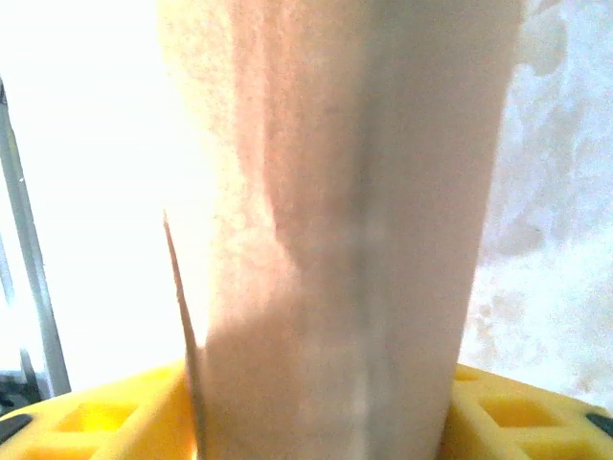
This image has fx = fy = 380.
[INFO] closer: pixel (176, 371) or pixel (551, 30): pixel (176, 371)
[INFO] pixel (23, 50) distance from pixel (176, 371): 8 inches
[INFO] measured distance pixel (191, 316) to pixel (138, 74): 7 inches
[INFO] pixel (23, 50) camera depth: 8 inches
